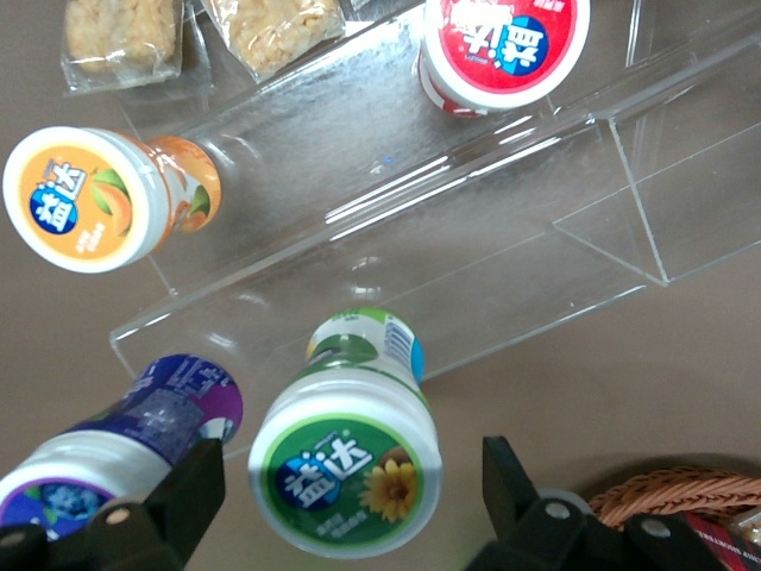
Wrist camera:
how much further does the gripper need to advance to be level with the wicker basket at (678,506)
(Unit: centimeters)
Answer: Roughly 15.6 centimeters.
What's the sideways correction so the jaws line up with the green gum at (346,470), in centimeters?
Answer: About 0.1 centimeters left.
Sideways move to line up with the blue-lidded bottle at (120,458), please. (Unit: centimeters)
Answer: About 7.0 centimeters left, I think.
I'd like the distance from the camera to the blue-lidded bottle at (120,458). (Unit: centimeters)
Answer: Close to 13.7 centimeters.
vertical distance from gripper axis to the wicker basket at (678,506) (end-effector frame), in centimeters?
Answer: Offset is 12.5 centimeters down.
is the wicker basket at (678,506) more right than the gripper fingers
Write 1 for yes and 0 for no.
Answer: 1
